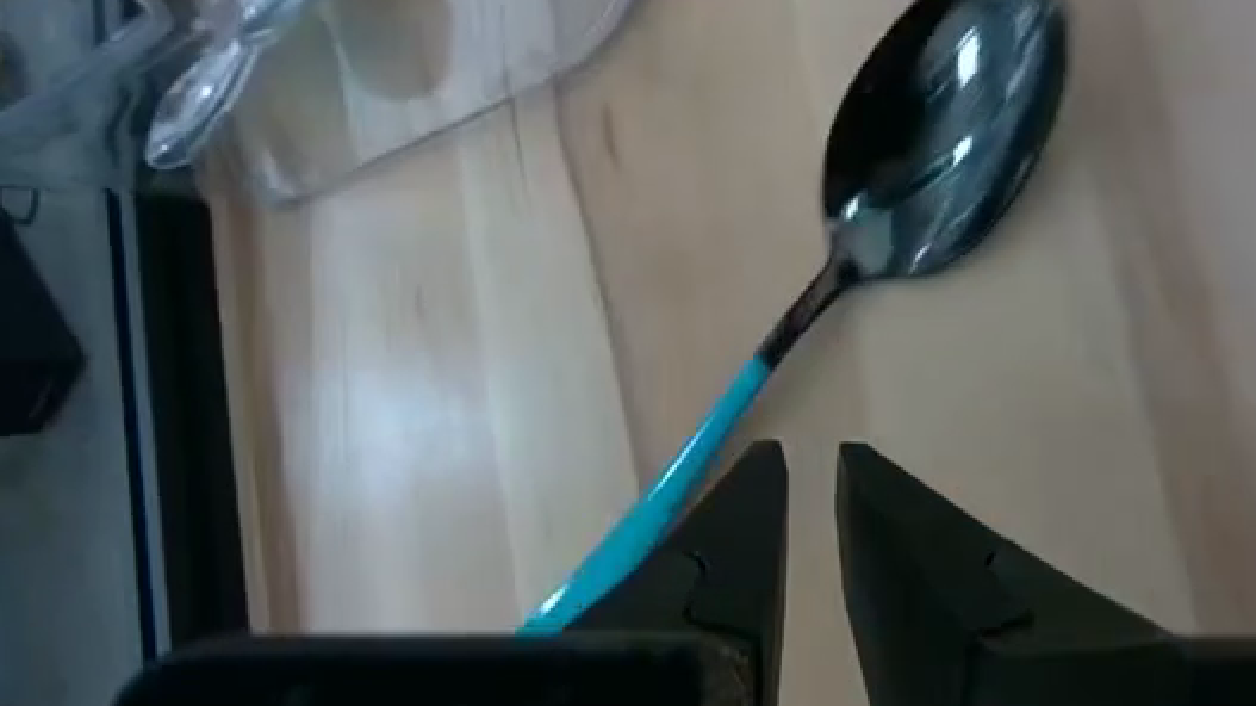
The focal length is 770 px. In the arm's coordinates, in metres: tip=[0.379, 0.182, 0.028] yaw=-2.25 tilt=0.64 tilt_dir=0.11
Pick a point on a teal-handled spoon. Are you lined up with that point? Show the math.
Teal-handled spoon: at (947, 98)
Going straight down, the gripper lands at: (881, 458)
Gap right in the picture: about 0.017 m
Gap up in the picture: about 0.056 m
Picture right, in the arm's axes = (cos(yaw), sin(yaw)) = (cos(-2.25), sin(-2.25)) = (-0.628, -0.778)
Picture up, in the arm's axes = (-sin(yaw), cos(yaw)) = (0.778, -0.628)
Move = gap right * picture right + gap up * picture up = 0.017 * (-0.628, -0.778) + 0.056 * (0.778, -0.628) = (0.033, -0.048) m
Goal = tip + move = (0.379, 0.182) + (0.033, -0.048) = (0.412, 0.134) m
Length of the move = sqrt(0.033^2 + (-0.048)^2) = 0.058 m
Lined up (within 0.02 m)? 0.058 >= 0.02, so no
